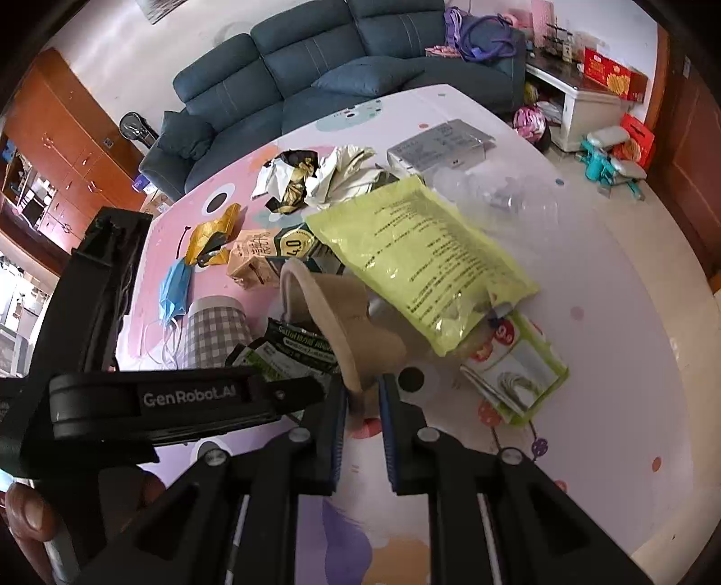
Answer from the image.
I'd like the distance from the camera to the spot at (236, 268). The spot at (236, 268) sits about 22.7 centimeters away.
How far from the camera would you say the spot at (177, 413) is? Its depth is about 8.0 centimeters.
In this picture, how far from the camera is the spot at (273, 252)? Roughly 22.0 centimeters.
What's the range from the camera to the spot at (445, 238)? About 17.5 centimeters from the camera.
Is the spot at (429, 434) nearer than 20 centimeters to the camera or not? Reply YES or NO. YES
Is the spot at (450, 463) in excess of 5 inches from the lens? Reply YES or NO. NO
